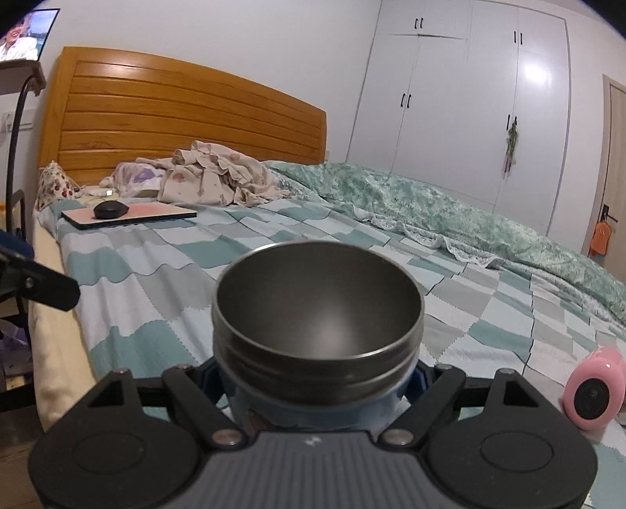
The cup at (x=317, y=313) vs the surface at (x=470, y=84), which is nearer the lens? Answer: Of the two, the cup at (x=317, y=313) and the surface at (x=470, y=84), the one nearest the camera is the cup at (x=317, y=313).
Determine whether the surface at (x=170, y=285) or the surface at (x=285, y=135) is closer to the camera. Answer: Between the surface at (x=170, y=285) and the surface at (x=285, y=135), the one more in the foreground is the surface at (x=170, y=285).
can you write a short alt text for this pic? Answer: a black gripper holds a metal cup in front of a bed with a wooden headboard, with white wardrobes behind.
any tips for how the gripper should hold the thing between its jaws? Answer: keep it upright and grip it evenly from both sides so it doesn't tip or slip.
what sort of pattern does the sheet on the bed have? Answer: it has a patchwork of checks in teal, grey and white.
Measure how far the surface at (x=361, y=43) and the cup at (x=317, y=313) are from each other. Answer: A string stretched from the surface at (x=361, y=43) to the cup at (x=317, y=313) would measure 271 cm.
